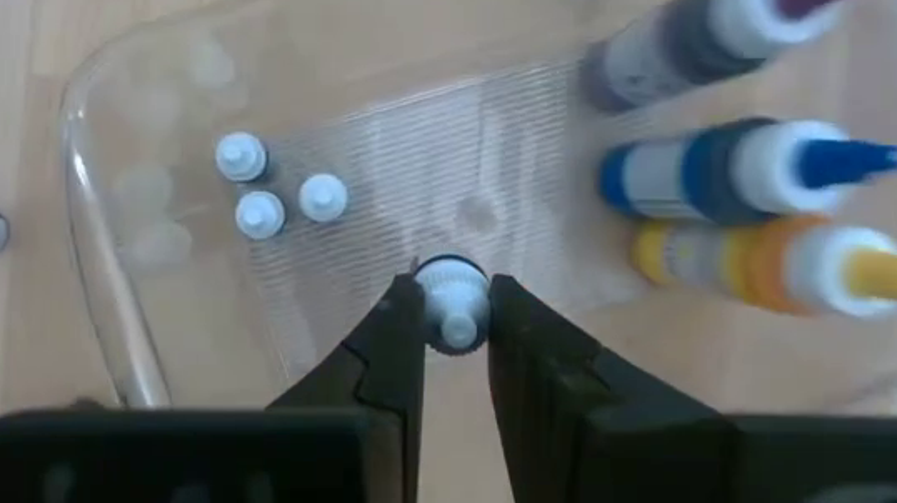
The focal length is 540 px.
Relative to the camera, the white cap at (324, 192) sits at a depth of twenty centimetres.
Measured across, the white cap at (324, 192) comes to two centimetres.
